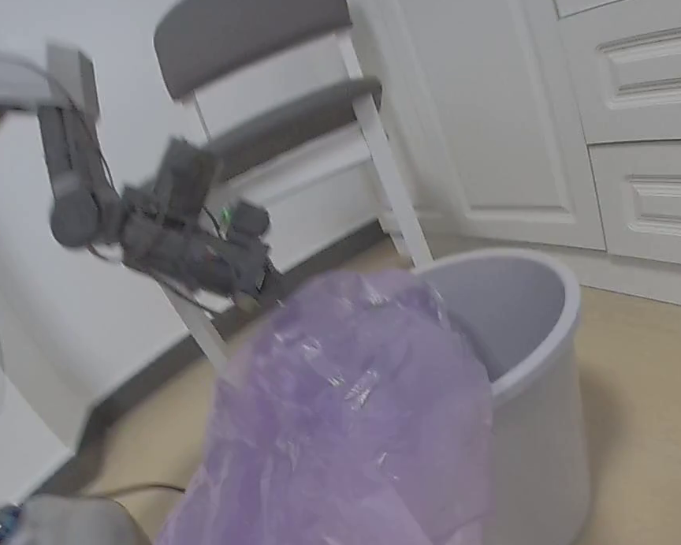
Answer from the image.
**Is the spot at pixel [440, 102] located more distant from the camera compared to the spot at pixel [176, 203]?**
Yes

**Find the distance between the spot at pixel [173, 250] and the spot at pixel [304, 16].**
About 600 millimetres

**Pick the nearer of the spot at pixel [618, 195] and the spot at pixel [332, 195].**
The spot at pixel [618, 195]

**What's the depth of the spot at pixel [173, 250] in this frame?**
About 401 millimetres

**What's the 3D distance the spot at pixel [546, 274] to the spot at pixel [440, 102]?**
About 602 millimetres

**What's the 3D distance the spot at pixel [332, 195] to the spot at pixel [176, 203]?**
About 1082 millimetres

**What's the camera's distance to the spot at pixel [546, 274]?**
About 286 millimetres

